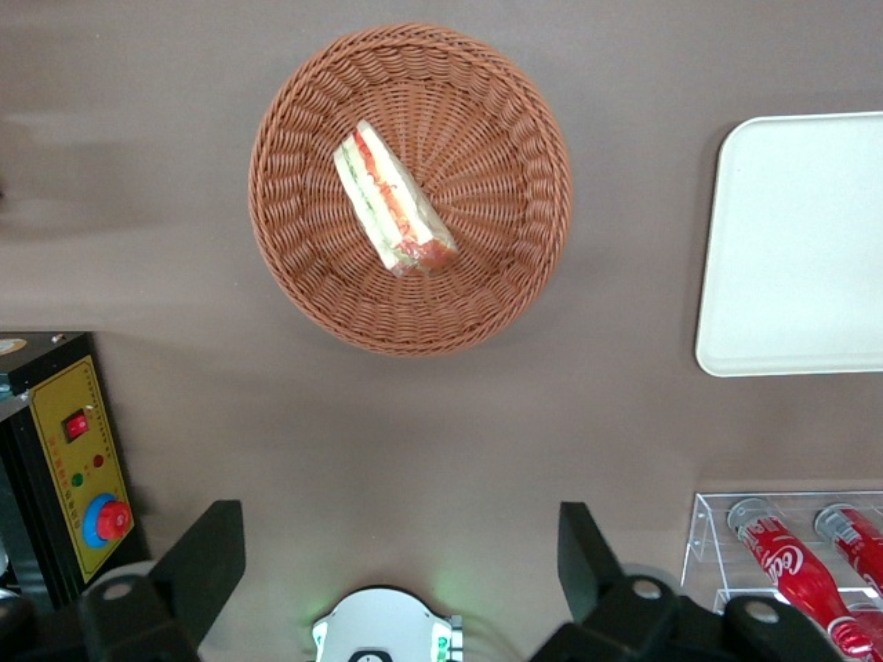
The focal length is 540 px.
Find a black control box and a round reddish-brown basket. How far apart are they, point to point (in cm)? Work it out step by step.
Black control box: at (69, 455), depth ~ 55.2 cm
Round reddish-brown basket: at (290, 250), depth ~ 51.9 cm
Offset across the image ~ 31.7 cm
Depth offset = 55.2 - 51.9 = 3.3 cm
Straight-line distance = sqrt(offset across the image**2 + depth offset**2) = sqrt(31.7**2 + 3.3**2) = 31.9 cm
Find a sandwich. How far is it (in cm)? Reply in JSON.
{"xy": [392, 200], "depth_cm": 44.1}
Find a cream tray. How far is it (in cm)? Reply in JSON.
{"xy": [800, 250], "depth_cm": 54.5}
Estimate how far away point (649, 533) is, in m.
0.672
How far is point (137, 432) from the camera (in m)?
0.637
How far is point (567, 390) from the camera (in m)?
0.606
